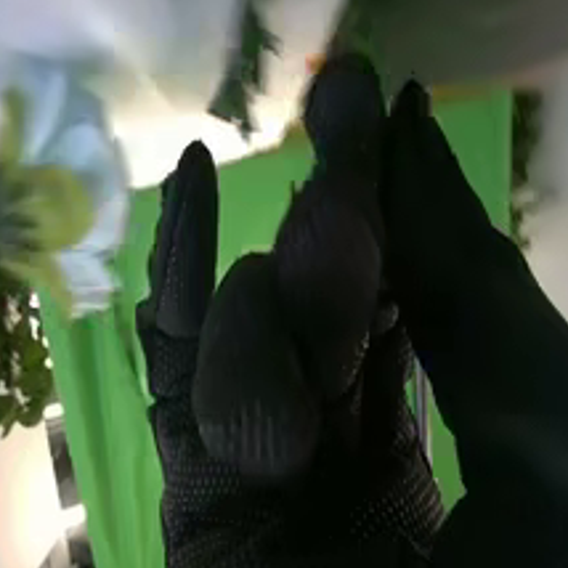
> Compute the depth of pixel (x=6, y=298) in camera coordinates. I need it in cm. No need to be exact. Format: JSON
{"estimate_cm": 223}
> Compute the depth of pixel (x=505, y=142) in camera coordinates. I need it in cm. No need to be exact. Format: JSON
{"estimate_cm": 118}
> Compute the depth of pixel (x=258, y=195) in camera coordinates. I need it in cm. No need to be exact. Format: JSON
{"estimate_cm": 118}
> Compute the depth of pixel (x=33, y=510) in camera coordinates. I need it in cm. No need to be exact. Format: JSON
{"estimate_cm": 270}
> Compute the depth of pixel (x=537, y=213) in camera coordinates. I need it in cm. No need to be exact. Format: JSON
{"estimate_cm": 224}
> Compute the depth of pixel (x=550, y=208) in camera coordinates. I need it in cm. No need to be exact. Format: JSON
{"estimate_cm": 222}
